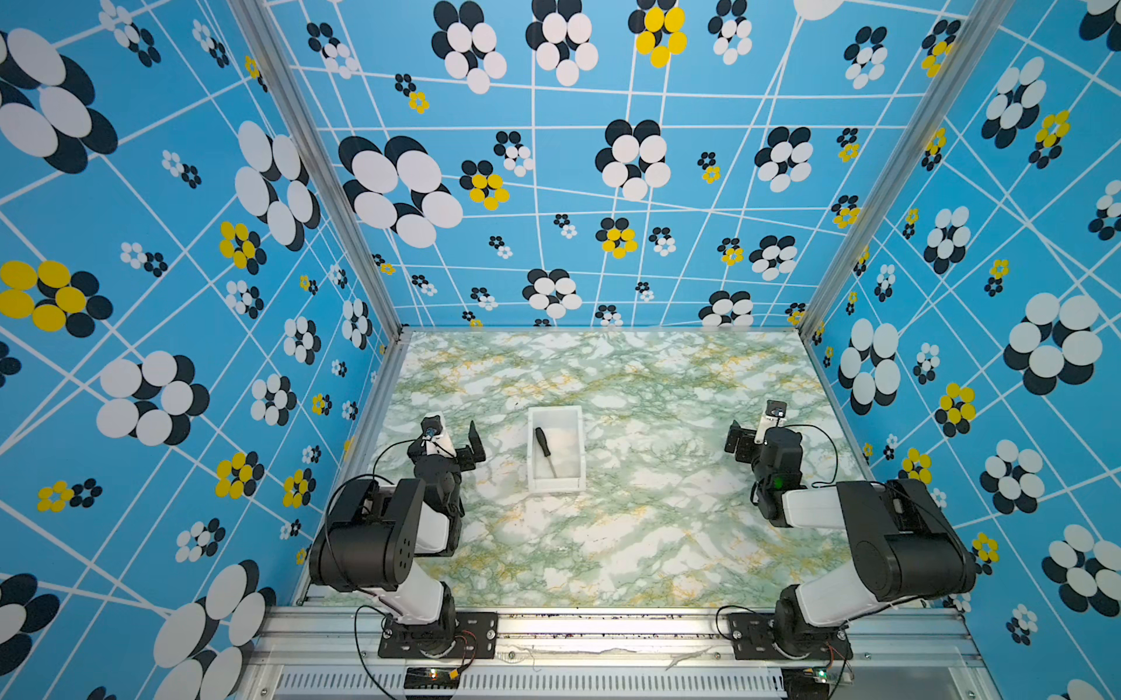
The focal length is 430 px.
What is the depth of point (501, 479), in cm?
94.1
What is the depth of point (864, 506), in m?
0.489
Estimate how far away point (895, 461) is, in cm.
94.0
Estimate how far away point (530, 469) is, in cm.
88.1
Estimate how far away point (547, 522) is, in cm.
88.3
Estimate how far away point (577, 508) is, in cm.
90.0
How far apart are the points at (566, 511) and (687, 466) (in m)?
0.289
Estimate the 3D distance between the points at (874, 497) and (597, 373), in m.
0.708
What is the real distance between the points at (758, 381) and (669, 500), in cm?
42.1
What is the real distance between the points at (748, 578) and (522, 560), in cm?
43.2
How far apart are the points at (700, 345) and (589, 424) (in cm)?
40.4
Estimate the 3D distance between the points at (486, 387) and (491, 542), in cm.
39.3
